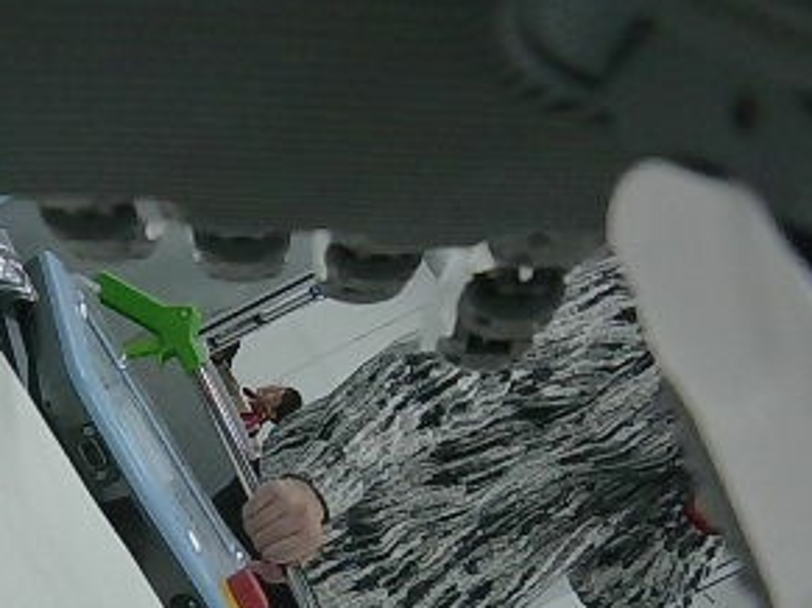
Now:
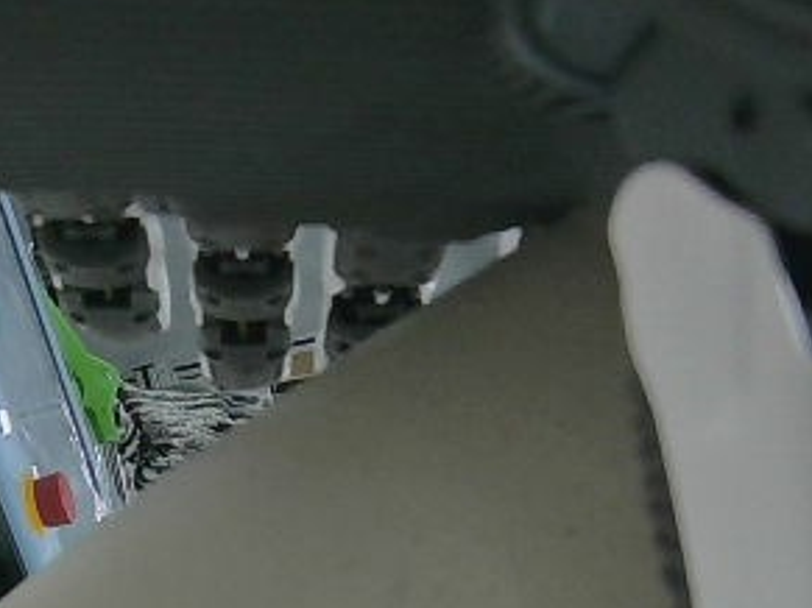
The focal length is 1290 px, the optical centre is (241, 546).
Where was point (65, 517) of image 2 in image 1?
[258, 605]
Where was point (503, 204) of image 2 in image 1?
on the gripper
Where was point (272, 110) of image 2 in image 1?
on the gripper
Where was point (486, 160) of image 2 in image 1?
on the gripper
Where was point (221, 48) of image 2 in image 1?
on the gripper
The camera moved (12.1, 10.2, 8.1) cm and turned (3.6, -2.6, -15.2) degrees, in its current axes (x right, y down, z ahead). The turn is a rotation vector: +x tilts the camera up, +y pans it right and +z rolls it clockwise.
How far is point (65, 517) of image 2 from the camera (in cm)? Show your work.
Match in image 1: (258, 605)
Lens distortion: small
Without the rotation = (258, 605) rotated by (-3.6, 2.6, 15.2) degrees = (289, 696)
Shift in x = 289 − 65 = 224 px
Pixels from centre = 289 − 241 = 48 px
Depth = (focal length × move right − pixels from centre × move ahead) ÷ shift = (1290 × 12.1 − 48 × 8.1) ÷ 224 = (15609 − 388.8) ÷ 224 = 15220.2 ÷ 224 = 67.9 cm
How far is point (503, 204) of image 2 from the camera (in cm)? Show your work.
Match in image 1: it moves with the camera, so can't triangulate
Depth ≈ 9.4 cm
